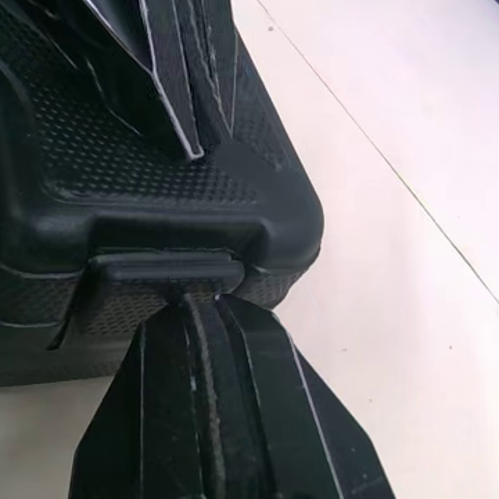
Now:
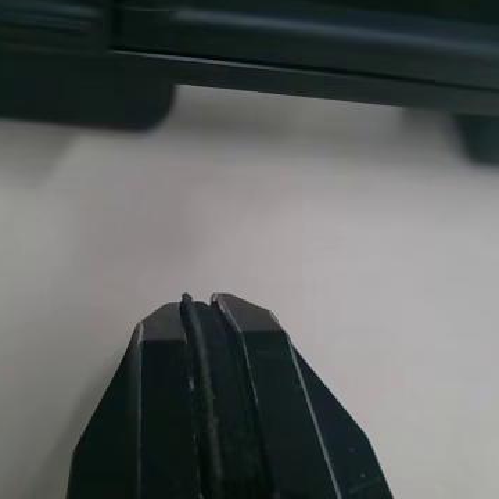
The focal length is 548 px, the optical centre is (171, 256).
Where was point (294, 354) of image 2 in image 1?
on the gripper
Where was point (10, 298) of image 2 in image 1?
out of view
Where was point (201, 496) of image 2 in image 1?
on the gripper
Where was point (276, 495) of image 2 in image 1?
on the gripper
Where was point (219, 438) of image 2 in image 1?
on the gripper
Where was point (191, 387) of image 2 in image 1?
on the gripper
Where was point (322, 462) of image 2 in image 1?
on the gripper
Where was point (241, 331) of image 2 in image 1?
on the gripper
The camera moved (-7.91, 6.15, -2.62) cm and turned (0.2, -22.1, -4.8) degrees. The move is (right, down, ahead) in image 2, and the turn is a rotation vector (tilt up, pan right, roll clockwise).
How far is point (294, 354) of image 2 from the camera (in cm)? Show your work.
In image 1: it moves with the camera, so can't triangulate
Depth by eye ≈ 7.0 cm
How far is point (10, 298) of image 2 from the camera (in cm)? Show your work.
In image 1: out of view, so can't triangulate
Depth by eye ≈ 11.3 cm
